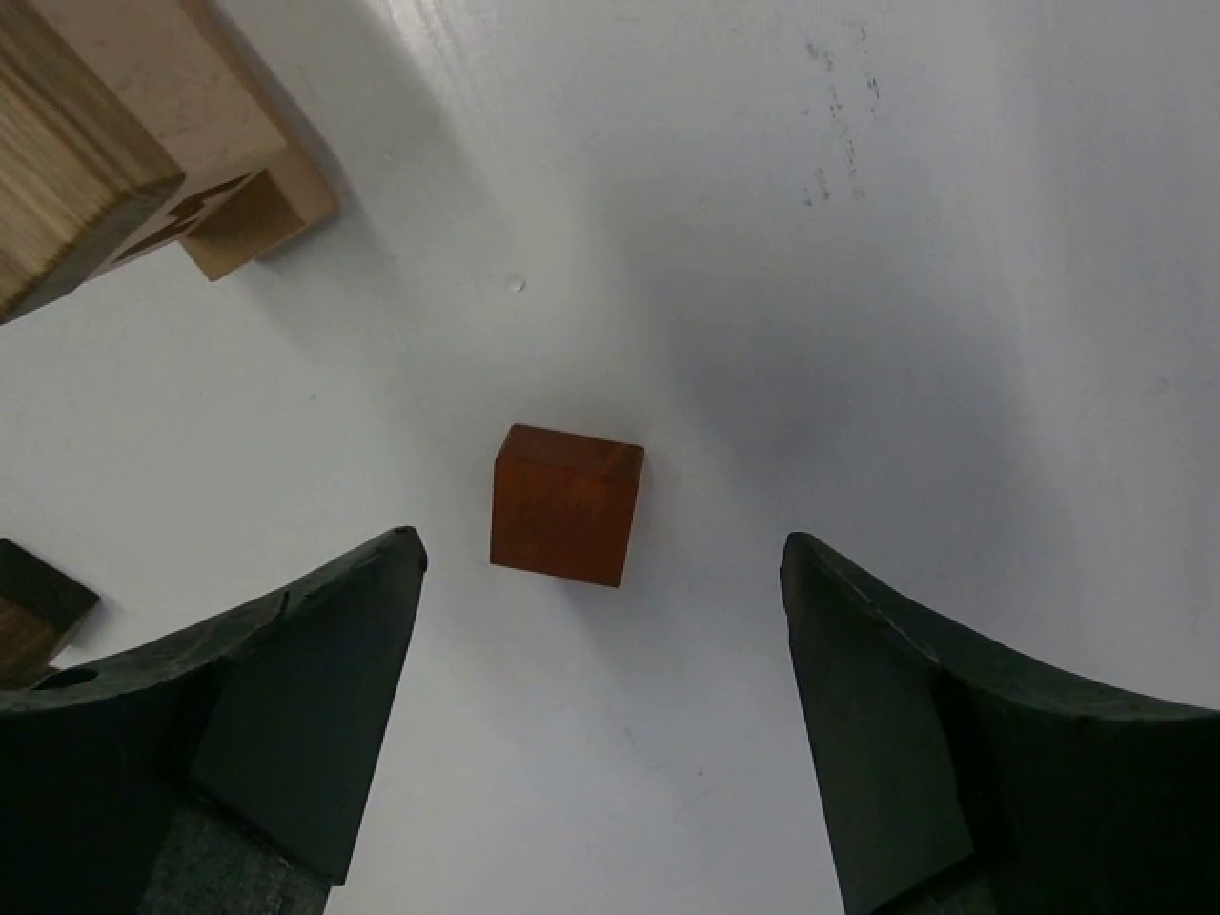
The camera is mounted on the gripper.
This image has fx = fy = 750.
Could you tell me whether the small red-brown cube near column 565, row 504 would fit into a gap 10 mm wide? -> no
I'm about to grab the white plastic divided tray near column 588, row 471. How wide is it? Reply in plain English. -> I don't see a white plastic divided tray.
